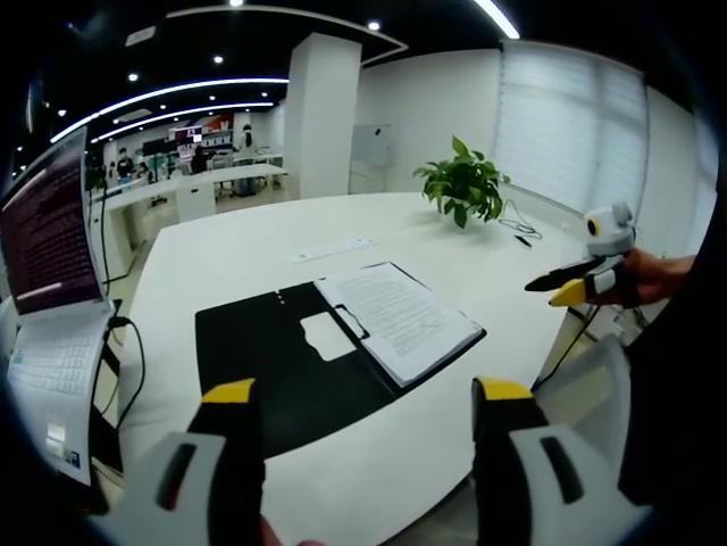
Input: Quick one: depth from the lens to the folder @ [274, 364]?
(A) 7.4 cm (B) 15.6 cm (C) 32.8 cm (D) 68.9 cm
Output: C
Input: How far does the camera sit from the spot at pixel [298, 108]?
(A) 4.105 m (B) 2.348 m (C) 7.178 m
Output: B
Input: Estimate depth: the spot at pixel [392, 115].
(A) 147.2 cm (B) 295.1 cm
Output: B
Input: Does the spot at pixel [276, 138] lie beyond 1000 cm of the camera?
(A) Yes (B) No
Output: B
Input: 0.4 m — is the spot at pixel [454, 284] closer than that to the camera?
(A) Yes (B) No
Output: B
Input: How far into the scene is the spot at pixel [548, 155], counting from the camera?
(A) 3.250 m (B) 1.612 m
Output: B
